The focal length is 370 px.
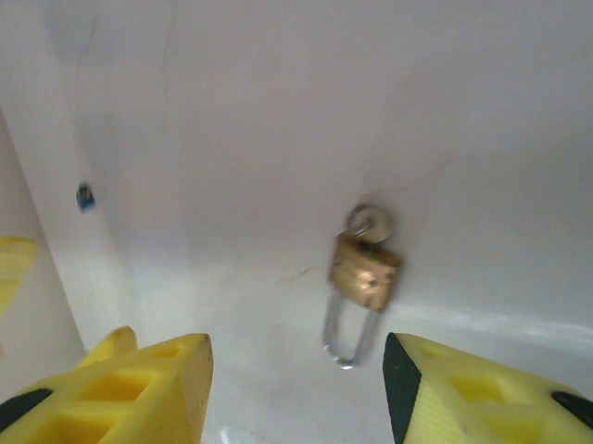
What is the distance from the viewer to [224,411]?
0.326 metres

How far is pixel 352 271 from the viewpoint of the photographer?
0.534ft

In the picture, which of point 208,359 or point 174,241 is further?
point 174,241

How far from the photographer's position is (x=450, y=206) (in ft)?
0.441

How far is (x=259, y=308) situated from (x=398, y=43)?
0.174 m

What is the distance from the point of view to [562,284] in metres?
0.116

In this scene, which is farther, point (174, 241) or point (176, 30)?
point (174, 241)

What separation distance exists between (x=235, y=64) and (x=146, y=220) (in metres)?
0.187

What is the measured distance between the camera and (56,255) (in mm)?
640

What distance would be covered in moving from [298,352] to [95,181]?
301 millimetres

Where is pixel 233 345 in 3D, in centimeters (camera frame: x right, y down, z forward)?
(-4.7, 9.5, 28.0)

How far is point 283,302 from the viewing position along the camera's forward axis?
22.0cm

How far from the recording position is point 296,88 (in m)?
0.169

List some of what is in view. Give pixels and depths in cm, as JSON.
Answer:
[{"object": "brass padlock", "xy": [365, 268], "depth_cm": 15.7}, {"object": "key", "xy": [369, 222], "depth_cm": 15.8}, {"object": "shackle", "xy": [345, 334], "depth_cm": 19.1}]

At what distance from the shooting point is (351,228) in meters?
0.166

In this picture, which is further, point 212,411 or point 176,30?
point 212,411

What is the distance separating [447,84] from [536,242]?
6.0 cm

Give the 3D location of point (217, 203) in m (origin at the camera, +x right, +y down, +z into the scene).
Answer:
(-0.051, -0.013, 0.240)
